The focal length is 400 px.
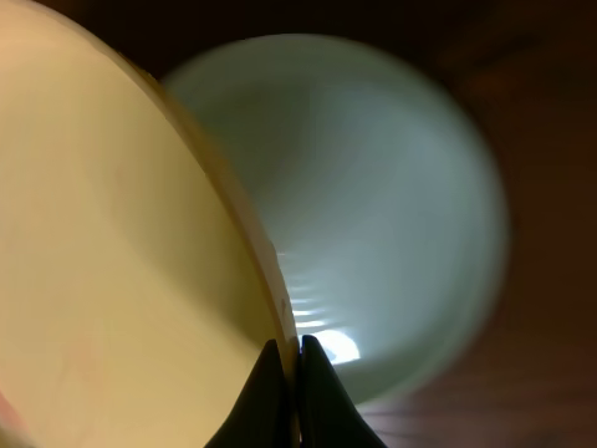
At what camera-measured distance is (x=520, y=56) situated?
188 millimetres

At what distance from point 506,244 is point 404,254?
5.0cm

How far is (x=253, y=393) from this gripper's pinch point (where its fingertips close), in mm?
28

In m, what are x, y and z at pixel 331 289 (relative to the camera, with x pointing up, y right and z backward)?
(-0.035, 0.017, -0.217)

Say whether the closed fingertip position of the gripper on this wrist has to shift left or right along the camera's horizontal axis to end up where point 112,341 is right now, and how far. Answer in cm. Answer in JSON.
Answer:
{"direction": "left", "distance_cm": 5.5}

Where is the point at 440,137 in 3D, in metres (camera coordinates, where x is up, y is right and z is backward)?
(0.042, 0.068, -0.197)

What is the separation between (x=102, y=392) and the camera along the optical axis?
0.13 m

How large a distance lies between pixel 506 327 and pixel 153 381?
17.7cm

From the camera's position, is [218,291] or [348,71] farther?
[348,71]

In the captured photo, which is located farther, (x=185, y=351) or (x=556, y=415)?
(x=556, y=415)

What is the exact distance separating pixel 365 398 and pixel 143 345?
0.14 m

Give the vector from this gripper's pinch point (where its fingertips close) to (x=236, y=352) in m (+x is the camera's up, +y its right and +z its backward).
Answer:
(-0.001, -0.013, -0.017)

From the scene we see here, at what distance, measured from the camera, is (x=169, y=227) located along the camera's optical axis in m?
0.11

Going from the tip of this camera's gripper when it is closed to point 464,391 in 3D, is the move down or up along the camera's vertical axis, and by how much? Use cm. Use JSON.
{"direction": "down", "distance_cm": 5.6}

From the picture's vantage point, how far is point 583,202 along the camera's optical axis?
0.20 meters

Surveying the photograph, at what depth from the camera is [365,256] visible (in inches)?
8.30

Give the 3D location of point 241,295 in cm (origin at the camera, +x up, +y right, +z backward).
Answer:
(-1.9, -1.5, -10.8)

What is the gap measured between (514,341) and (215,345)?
0.17 meters

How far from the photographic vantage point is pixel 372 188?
8.00 inches

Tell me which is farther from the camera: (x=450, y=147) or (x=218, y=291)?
(x=450, y=147)

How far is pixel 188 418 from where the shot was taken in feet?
0.41

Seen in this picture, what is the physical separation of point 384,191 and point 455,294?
6.5 centimetres

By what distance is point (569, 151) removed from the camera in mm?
194

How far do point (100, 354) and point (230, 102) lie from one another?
0.13m

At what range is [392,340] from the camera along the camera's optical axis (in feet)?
0.71
